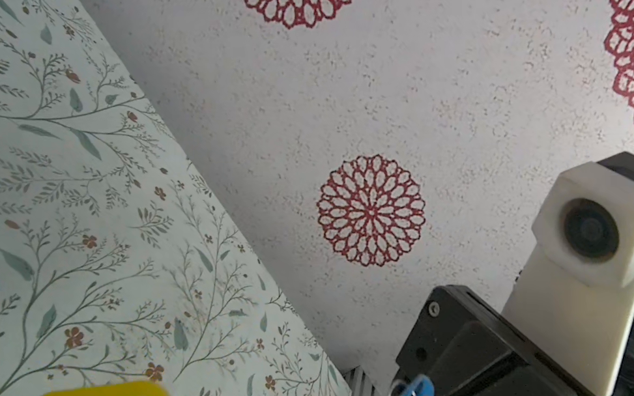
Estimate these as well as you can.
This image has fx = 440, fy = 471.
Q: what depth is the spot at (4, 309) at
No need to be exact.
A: About 0.35 metres.
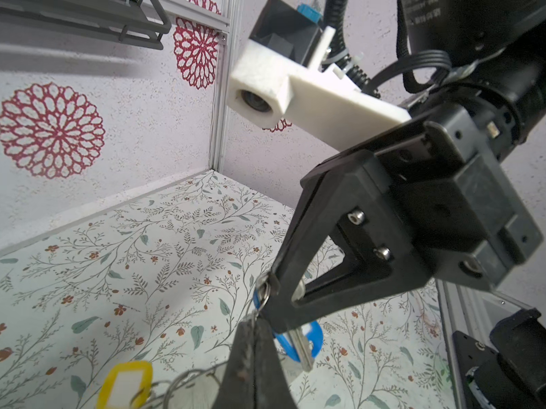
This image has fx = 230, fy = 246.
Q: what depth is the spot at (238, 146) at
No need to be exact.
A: About 0.80 metres.
